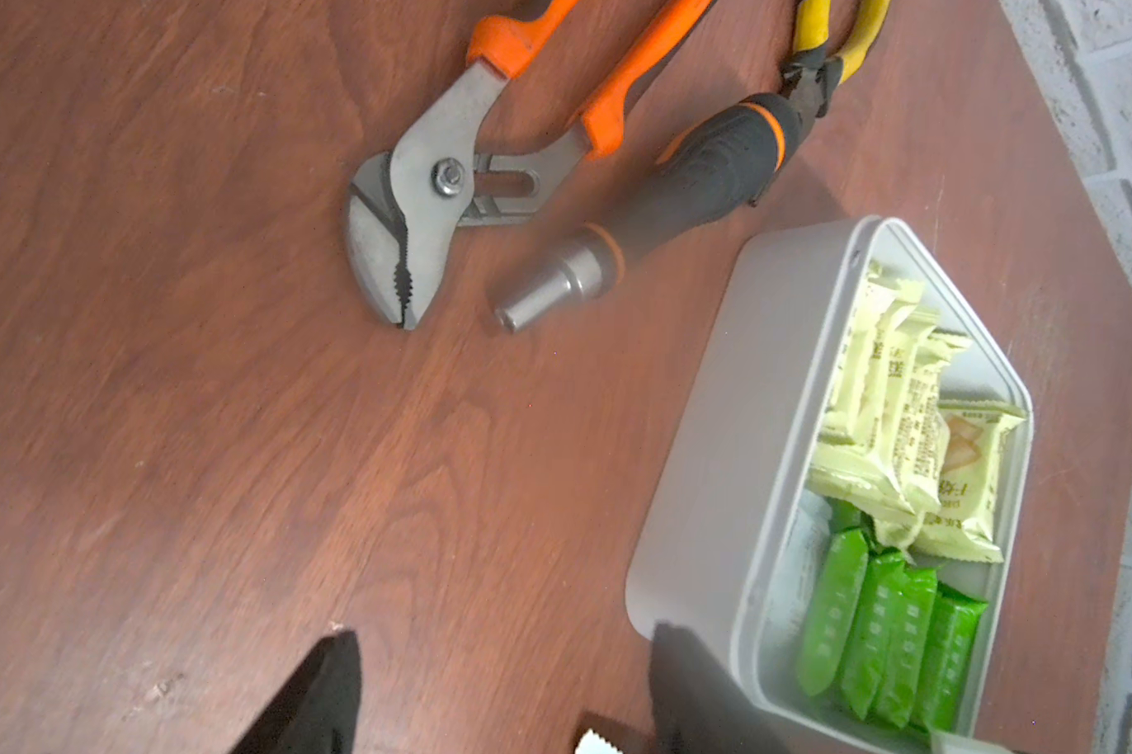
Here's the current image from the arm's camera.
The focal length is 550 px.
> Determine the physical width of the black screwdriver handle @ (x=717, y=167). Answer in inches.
1.3 inches
